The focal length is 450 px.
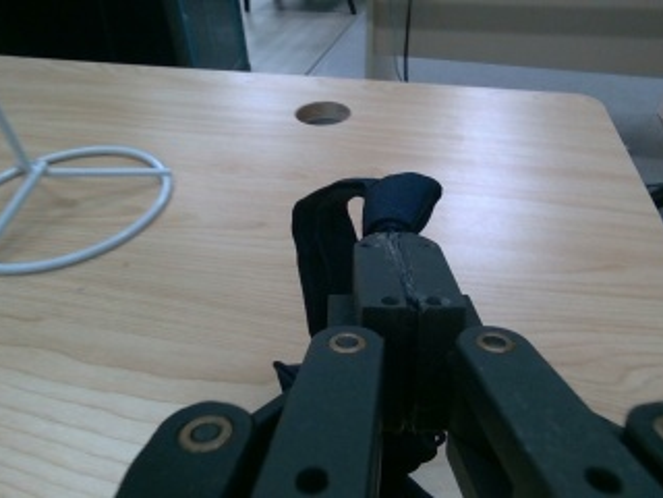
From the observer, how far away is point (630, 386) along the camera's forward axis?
0.190 m

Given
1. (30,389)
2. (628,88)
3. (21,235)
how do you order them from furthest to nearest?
(628,88), (21,235), (30,389)

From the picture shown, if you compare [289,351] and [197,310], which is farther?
[197,310]

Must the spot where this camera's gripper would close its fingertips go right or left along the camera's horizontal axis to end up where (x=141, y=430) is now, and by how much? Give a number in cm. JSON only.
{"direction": "left", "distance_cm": 9.3}

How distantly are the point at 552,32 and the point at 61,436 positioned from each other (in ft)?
4.983

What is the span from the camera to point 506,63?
137.3 cm

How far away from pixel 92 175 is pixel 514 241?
27.6cm

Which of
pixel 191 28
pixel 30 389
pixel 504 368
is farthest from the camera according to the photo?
pixel 191 28

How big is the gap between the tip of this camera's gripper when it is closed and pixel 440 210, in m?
0.189

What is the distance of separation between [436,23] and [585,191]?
121.7cm

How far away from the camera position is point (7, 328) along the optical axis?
232mm

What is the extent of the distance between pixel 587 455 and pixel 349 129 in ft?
1.156

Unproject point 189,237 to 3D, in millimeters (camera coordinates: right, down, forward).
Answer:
(-86, -7, 279)

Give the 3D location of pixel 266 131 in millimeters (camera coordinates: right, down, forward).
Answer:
(-54, -97, 379)

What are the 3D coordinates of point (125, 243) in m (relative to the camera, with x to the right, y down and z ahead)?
(-0.123, -0.003, 0.277)

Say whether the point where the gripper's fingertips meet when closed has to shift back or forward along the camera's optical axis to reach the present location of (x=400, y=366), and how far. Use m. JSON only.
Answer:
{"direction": "back", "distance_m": 0.029}

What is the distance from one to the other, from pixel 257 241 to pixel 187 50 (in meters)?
1.469

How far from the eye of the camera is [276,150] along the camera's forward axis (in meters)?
0.356

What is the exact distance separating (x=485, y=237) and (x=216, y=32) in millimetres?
1759

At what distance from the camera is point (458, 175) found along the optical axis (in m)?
0.321

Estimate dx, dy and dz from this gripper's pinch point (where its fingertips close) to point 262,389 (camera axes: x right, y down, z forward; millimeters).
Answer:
(-46, 55, 88)

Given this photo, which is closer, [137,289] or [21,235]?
[137,289]

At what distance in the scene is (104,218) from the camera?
29.6 cm

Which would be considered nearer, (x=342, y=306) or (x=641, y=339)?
(x=342, y=306)

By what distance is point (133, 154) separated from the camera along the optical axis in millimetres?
350

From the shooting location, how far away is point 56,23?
1265 millimetres

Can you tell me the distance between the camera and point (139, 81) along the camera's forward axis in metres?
0.472
